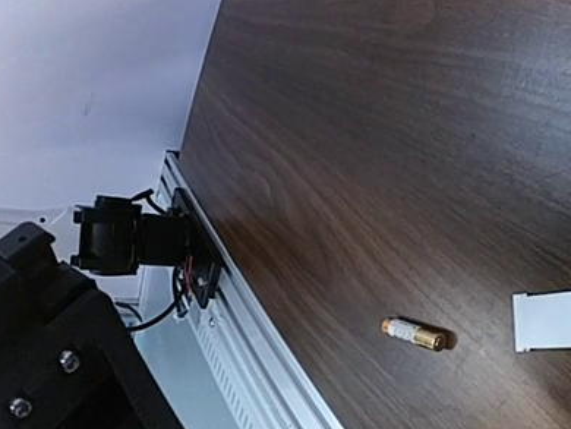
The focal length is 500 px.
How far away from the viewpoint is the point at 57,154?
69.6cm

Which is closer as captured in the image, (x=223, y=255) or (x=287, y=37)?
(x=287, y=37)

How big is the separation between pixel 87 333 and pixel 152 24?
0.614 m

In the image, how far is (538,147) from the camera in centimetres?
20.6

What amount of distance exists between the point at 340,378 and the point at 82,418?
0.676 feet

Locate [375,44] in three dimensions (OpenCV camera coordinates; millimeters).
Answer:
(60, -117, 324)

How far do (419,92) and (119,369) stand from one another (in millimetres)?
227

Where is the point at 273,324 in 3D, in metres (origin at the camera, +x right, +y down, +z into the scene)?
(-0.011, 0.093, 0.415)

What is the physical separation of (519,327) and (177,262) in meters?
0.449

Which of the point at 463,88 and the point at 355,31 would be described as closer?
the point at 463,88

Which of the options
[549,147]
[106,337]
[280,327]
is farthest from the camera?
[280,327]

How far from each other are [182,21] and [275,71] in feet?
0.952

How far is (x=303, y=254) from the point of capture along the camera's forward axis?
380mm

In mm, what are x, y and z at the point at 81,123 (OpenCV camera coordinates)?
(-304, -133, 688)

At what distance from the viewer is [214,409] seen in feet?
1.688

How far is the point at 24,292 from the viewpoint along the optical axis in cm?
13.8

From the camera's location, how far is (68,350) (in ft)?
0.443

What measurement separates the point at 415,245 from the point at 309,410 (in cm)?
16.3

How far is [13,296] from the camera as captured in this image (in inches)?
5.35

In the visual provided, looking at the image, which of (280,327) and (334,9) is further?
(280,327)

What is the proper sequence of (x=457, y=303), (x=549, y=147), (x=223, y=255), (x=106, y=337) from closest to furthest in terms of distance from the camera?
(x=106, y=337) < (x=549, y=147) < (x=457, y=303) < (x=223, y=255)

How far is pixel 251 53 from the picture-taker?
51.8 cm

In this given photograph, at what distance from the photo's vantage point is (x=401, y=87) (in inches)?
11.63
